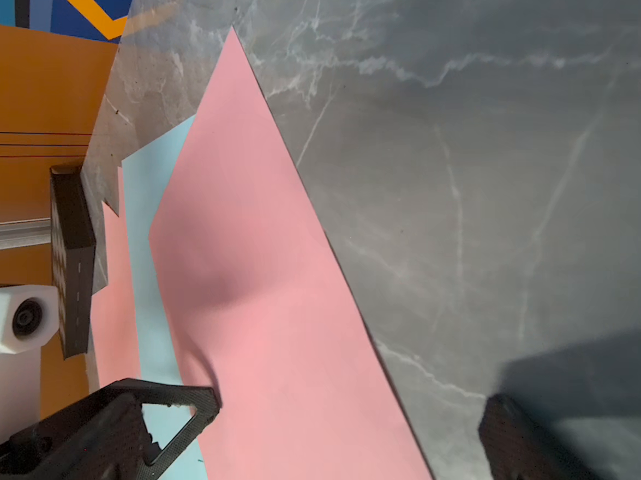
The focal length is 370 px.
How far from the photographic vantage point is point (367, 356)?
138 millimetres

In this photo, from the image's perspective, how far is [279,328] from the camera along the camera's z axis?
18.1 centimetres

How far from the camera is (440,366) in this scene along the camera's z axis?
0.12 meters

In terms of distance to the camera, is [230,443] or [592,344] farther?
[230,443]

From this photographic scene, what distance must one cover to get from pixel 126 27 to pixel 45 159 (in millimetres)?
349

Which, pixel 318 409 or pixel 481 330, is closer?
pixel 481 330

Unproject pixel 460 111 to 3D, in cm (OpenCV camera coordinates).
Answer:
(3.8, -3.3, 9.8)

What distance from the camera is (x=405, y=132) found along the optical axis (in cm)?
11.2

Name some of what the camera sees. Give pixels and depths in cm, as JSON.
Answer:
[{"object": "pink sheet", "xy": [281, 339], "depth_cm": 18.1}]

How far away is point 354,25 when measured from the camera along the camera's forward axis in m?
0.12

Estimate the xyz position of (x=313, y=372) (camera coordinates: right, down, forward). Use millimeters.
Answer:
(-3, 53, 165)

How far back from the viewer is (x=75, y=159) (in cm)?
57.4

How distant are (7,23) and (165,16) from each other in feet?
0.60

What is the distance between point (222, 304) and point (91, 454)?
0.15 m

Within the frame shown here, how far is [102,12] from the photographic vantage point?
323mm

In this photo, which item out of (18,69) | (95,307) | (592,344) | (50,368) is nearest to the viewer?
(592,344)

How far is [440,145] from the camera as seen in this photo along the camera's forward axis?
104 mm

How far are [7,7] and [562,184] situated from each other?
0.42 meters
